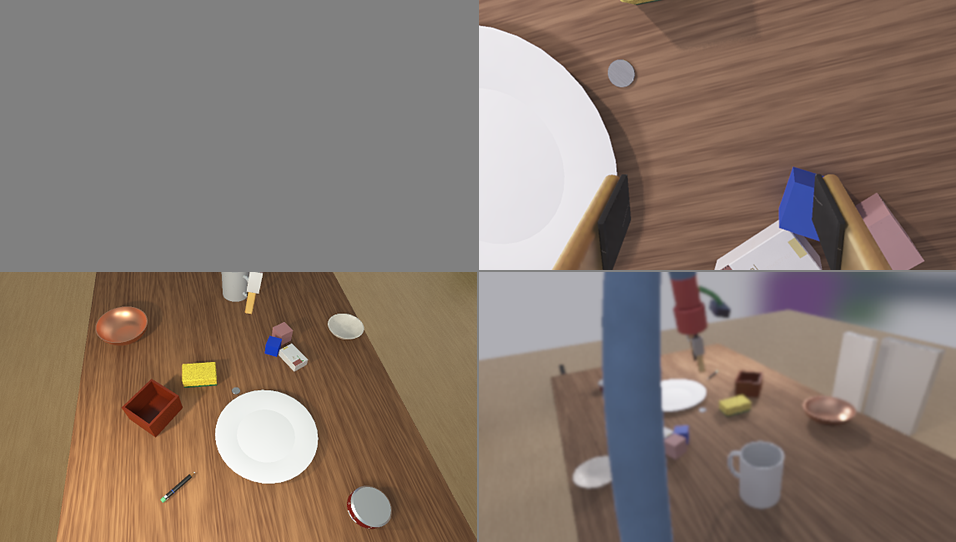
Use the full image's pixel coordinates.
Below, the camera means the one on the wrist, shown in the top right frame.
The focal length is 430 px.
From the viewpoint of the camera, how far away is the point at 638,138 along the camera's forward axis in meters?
0.366

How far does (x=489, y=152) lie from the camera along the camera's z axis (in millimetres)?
384

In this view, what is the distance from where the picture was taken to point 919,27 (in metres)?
0.316

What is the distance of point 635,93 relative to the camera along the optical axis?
357mm

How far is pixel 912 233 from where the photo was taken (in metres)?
0.351

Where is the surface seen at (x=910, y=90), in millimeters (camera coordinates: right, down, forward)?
(146, -34, 326)

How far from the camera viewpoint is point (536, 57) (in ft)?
1.136

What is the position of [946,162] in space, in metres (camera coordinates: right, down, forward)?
(0.178, 0.021, 0.334)

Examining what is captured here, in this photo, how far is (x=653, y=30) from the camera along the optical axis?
1.126ft

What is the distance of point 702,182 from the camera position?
1.202 feet

